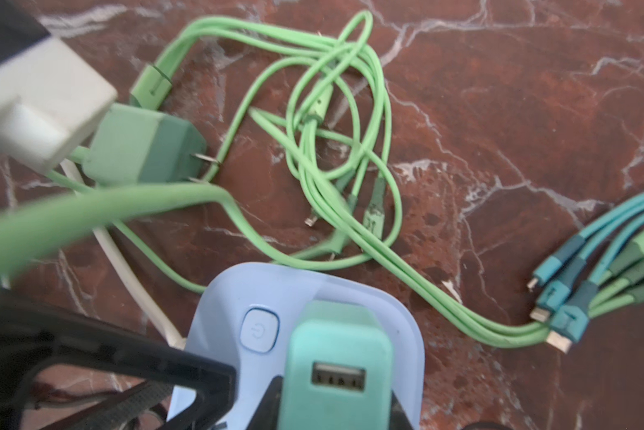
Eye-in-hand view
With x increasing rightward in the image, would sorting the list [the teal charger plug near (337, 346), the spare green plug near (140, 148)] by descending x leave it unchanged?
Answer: Yes.
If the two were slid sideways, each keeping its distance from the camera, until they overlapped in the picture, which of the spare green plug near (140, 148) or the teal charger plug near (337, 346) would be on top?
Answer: The teal charger plug.
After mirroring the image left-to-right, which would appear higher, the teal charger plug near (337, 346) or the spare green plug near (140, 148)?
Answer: The spare green plug.
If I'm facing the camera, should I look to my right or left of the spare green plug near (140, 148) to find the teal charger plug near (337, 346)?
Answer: Left.
